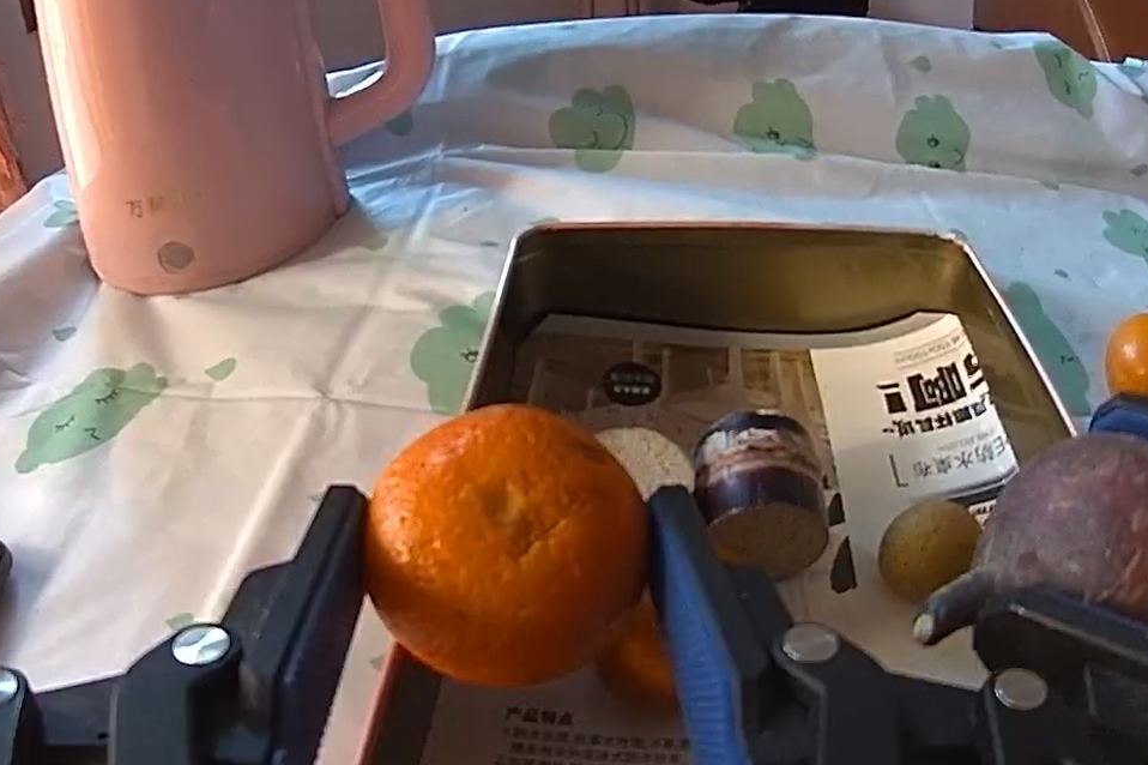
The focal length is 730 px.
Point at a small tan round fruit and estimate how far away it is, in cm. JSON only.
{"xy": [929, 546], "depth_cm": 14.5}
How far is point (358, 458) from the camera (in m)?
0.217
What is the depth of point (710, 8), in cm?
214.6
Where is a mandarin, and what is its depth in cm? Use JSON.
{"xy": [502, 524], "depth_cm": 10.0}
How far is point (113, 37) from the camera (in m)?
0.254
